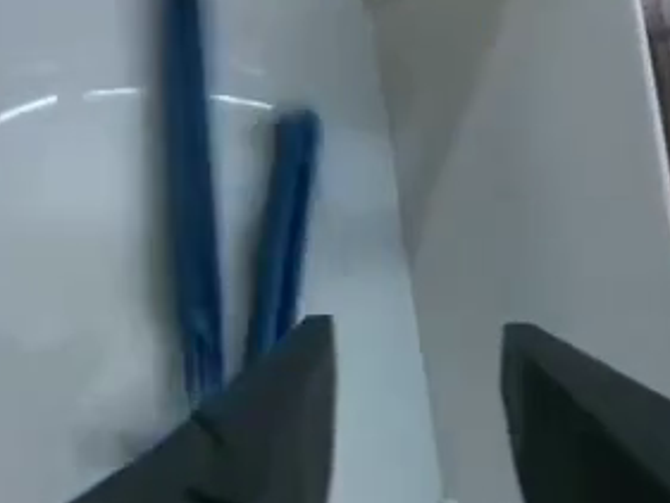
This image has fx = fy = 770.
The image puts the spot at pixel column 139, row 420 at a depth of 17.0 cm.
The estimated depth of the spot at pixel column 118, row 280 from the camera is 17.2 cm.
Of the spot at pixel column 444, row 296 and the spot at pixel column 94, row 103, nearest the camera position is the spot at pixel column 94, row 103.
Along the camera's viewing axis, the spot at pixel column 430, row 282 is 21.0 cm out.
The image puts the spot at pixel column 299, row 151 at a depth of 19.8 cm.
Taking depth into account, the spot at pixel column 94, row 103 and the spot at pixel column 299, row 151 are 5.3 cm apart.
